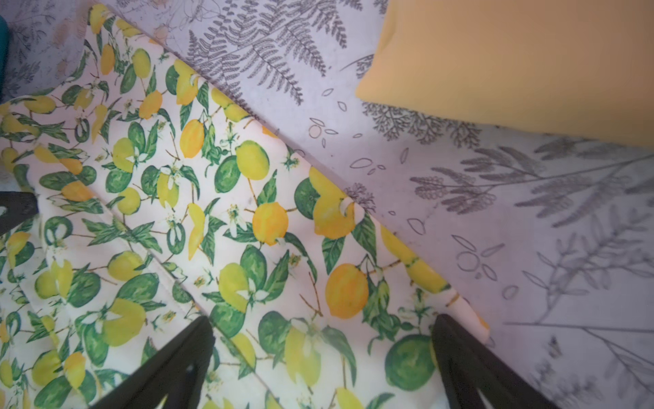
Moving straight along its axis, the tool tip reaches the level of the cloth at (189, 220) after 6.7 cm.
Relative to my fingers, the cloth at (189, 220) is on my left.
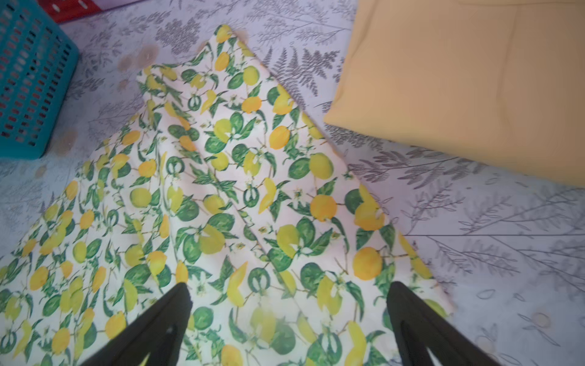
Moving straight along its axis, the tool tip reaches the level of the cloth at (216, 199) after 12.0 cm.
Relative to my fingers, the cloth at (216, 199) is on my left.
